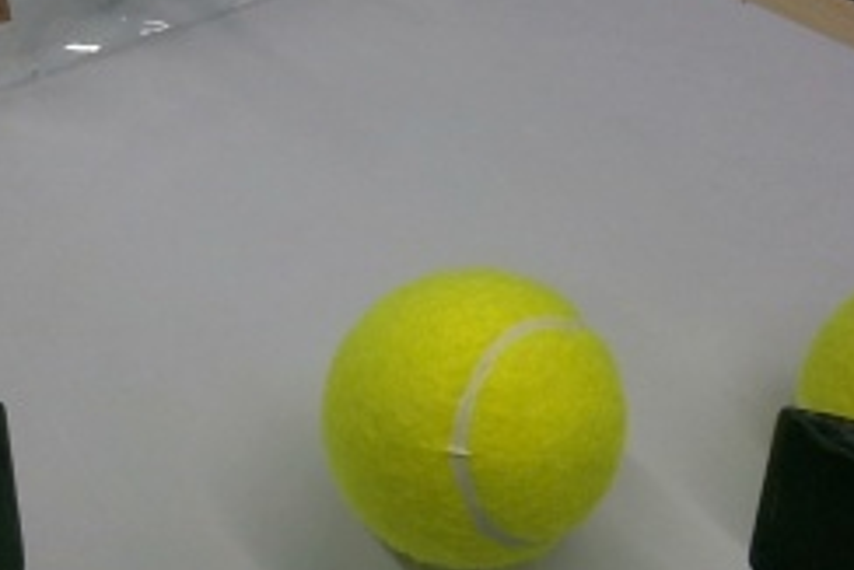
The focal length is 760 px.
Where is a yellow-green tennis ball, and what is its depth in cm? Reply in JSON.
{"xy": [474, 407], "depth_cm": 14.3}
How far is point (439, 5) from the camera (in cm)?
35.5
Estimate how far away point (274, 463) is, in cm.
20.4
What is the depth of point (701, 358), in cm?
23.0
